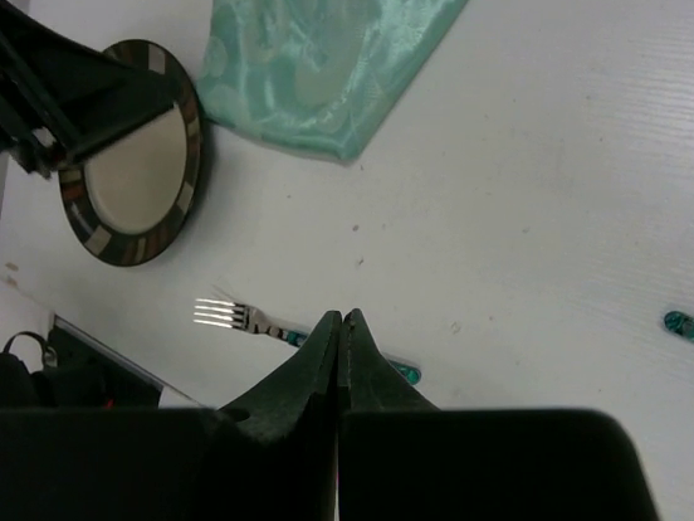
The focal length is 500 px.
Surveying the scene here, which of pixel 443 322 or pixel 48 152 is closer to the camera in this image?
pixel 48 152

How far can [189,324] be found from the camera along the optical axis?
48.4 cm

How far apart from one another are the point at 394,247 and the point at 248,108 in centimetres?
17.9

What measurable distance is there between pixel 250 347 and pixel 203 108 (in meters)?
0.220

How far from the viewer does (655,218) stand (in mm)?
284

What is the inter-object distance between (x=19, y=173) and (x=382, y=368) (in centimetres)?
70.1

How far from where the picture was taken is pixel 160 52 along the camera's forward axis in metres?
0.464

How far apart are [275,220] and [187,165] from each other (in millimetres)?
106

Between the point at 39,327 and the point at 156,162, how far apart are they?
0.949ft

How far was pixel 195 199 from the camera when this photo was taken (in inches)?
18.70

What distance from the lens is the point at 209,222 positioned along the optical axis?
46.7 cm

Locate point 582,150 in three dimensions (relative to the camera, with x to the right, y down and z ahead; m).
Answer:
(0.146, -0.068, 0.302)

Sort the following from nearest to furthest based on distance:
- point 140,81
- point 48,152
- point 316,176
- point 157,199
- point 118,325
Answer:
point 48,152
point 140,81
point 316,176
point 157,199
point 118,325

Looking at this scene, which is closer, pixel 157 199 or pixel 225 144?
pixel 225 144

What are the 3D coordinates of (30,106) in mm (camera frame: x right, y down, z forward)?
(-167, -82, 264)

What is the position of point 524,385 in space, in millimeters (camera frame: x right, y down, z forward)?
(118, 83, 325)

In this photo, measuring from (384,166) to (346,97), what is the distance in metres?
0.061

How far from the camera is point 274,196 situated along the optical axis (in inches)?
16.82

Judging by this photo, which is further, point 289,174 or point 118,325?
point 118,325

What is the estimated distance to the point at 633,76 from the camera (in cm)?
28.5

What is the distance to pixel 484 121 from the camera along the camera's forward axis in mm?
333

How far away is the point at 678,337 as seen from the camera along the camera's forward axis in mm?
280

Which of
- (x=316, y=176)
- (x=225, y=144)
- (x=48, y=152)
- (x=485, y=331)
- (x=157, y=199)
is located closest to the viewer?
(x=48, y=152)
